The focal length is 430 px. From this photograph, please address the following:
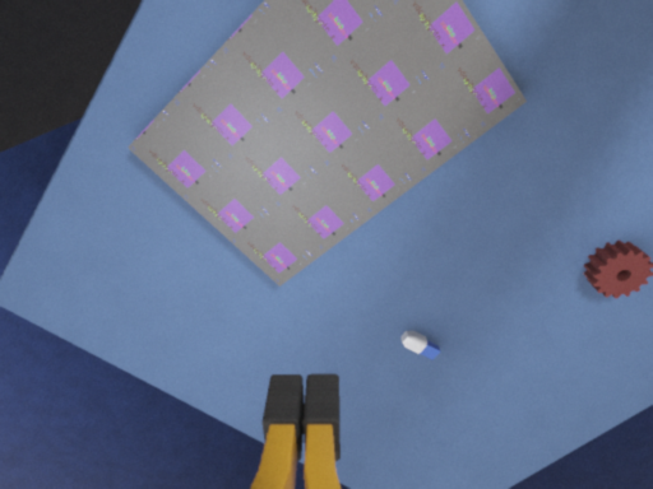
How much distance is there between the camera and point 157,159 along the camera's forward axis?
34.2 cm

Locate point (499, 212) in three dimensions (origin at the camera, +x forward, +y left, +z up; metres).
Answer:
(0.373, -0.149, 0.028)

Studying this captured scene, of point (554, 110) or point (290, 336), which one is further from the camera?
point (290, 336)

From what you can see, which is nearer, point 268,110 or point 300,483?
point 268,110

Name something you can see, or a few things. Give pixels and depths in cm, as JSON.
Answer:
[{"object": "plug", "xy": [420, 344], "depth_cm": 42.8}, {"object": "gear", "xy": [617, 269], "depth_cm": 37.5}, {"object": "book", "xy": [324, 120], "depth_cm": 32.4}]

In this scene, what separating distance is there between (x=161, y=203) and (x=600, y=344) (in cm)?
44.9

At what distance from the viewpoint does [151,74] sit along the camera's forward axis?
32.7cm

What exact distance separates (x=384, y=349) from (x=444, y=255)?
0.12m

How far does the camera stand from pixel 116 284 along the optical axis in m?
0.42

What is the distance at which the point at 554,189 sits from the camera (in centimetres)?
36.2

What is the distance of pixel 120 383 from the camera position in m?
1.46

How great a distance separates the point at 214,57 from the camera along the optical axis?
12.01 inches

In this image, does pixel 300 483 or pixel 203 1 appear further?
pixel 300 483

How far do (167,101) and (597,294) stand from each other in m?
0.42

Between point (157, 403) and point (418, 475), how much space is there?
1.21 metres

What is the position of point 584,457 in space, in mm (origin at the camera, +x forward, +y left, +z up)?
(1577, -941, -778)

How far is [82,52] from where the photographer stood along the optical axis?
63.0cm

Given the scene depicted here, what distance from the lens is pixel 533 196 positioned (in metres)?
0.37
